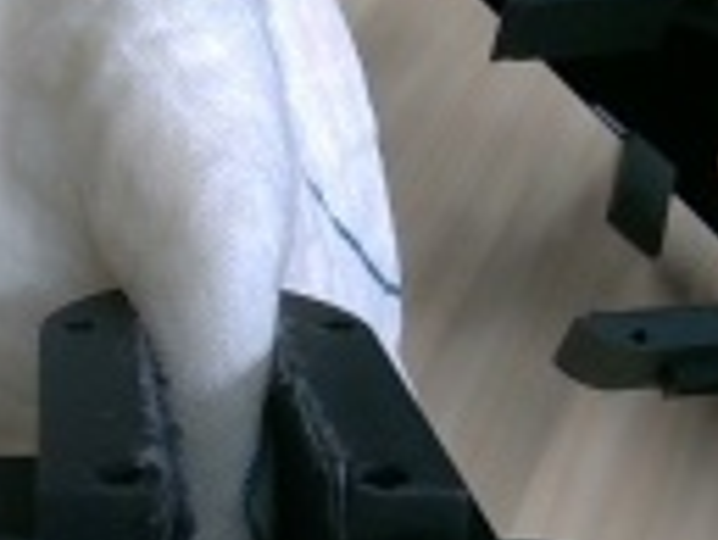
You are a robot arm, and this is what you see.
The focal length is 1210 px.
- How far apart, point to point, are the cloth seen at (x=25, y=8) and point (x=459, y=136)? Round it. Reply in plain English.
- I get 26 cm.
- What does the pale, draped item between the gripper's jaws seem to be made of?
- Soft fabric
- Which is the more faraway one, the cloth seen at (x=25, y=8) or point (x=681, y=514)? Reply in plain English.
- Point (x=681, y=514).
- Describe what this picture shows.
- A dark gripper pinches a fold of pale material above a light, wood-look surface, with other dark mechanical parts at the right.
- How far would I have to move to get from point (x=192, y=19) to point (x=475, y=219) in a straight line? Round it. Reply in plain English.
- Close to 26 cm.
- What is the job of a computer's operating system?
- It manages the computer's hardware and lets other programs run on it.
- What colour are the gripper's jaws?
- Black or dark grey
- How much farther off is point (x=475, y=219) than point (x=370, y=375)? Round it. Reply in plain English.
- Point (x=475, y=219) sits 26 cm further back.
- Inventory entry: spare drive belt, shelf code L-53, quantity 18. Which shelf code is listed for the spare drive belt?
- The spare drive belt is listed under shelf code L-53.
